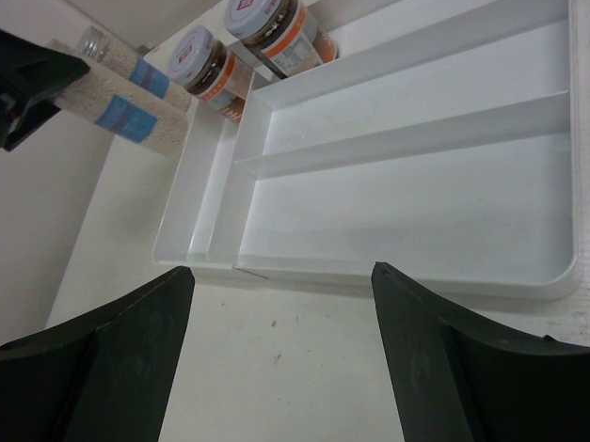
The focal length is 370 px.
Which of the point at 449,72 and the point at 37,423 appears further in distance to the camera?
the point at 449,72

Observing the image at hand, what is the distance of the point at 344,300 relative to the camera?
0.268 meters

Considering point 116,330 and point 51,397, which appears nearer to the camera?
point 51,397

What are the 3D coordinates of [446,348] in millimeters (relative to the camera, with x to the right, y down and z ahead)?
(32, 27, 77)

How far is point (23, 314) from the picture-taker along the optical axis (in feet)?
2.160

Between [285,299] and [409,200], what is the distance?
0.126 m

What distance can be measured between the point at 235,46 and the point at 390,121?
23.1cm

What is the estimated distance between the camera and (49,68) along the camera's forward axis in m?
0.325

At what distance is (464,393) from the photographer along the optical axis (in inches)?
2.72

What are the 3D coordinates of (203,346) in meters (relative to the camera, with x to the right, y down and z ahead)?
(-0.087, 0.119, 0.350)

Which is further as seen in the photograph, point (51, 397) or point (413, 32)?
point (413, 32)

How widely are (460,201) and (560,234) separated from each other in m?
0.057

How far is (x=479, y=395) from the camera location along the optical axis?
0.208 ft

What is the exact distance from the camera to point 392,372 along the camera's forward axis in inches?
4.78

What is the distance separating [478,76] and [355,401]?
9.27 inches

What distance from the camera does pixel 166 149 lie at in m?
0.433

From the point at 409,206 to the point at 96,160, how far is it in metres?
0.719

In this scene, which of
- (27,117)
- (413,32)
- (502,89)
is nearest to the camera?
(502,89)

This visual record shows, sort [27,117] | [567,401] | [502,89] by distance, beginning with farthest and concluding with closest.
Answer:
1. [27,117]
2. [502,89]
3. [567,401]

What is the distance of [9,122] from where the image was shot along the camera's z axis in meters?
0.309

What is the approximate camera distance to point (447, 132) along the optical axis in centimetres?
24.1

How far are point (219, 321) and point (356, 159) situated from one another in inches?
7.62

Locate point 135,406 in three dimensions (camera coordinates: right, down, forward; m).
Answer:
(-0.042, 0.049, 0.096)
